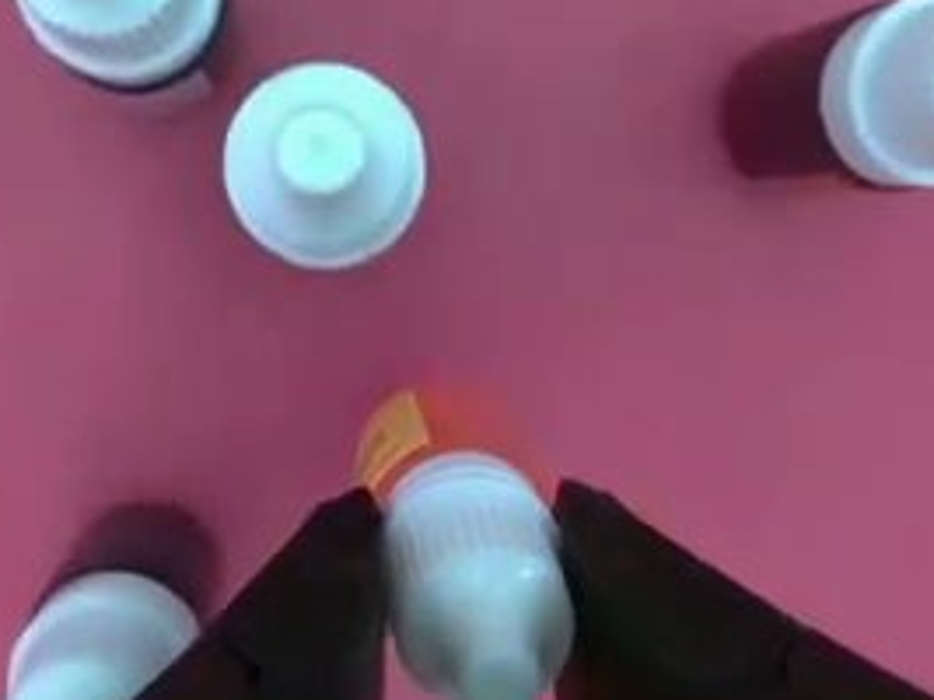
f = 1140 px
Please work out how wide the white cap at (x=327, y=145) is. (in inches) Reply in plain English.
The breadth of the white cap at (x=327, y=145) is about 0.6 inches.
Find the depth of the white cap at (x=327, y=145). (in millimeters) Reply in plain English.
Seen from the camera, the white cap at (x=327, y=145) lies at a depth of 85 millimeters.
